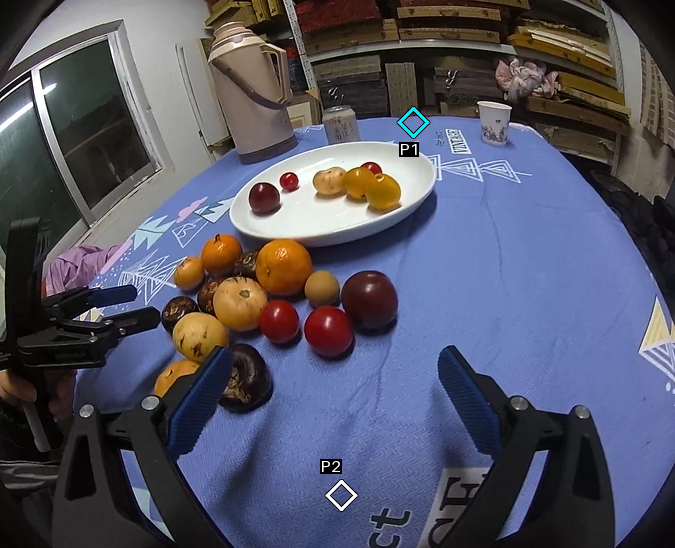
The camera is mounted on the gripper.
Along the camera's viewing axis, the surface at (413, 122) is 55.6 centimetres out.
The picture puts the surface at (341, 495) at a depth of 10.1 centimetres.
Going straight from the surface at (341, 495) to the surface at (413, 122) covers 71.6 centimetres.
